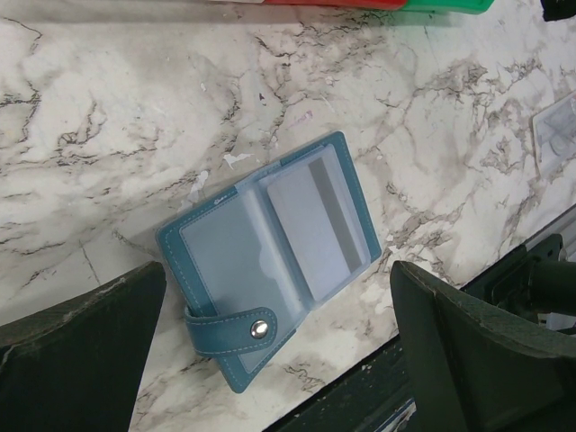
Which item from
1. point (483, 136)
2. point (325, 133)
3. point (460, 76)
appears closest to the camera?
point (325, 133)

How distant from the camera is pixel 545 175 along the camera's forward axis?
0.502 m

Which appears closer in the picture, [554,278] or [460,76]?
[460,76]

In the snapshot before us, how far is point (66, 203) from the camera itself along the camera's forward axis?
0.187 meters

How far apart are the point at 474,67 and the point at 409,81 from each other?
0.113 m

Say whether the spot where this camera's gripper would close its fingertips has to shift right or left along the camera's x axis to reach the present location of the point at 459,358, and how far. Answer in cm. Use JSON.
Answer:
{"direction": "right", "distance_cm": 4.3}

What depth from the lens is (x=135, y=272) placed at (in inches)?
5.00

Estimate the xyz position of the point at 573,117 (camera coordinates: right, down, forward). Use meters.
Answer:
(0.406, -0.140, 0.539)

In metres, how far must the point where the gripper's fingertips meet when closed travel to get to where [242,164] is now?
0.109

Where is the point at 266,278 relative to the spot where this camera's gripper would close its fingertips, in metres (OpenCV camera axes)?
(-0.009, 0.017, 0.087)

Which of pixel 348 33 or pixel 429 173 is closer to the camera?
pixel 348 33

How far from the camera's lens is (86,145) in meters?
0.192

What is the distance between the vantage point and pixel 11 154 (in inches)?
6.85

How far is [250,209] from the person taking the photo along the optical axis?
23.0 centimetres

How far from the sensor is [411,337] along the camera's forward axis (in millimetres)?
123

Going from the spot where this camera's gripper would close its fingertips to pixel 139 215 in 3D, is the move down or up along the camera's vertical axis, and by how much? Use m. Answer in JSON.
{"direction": "up", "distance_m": 0.021}

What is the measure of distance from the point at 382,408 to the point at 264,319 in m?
0.186

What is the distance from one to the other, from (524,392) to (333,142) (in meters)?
0.227

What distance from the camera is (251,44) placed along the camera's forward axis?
0.243m

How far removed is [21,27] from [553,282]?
0.516 meters

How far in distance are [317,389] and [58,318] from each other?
0.750ft

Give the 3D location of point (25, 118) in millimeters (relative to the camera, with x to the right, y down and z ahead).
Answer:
(-118, -44, 177)

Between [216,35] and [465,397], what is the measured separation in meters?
0.221

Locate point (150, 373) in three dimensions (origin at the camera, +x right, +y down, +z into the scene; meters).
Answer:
(-0.074, 0.086, 0.211)

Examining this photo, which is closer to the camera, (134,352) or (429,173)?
(134,352)

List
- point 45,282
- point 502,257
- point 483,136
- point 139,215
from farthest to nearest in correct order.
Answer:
point 502,257 > point 483,136 > point 139,215 > point 45,282

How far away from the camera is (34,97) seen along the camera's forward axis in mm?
179
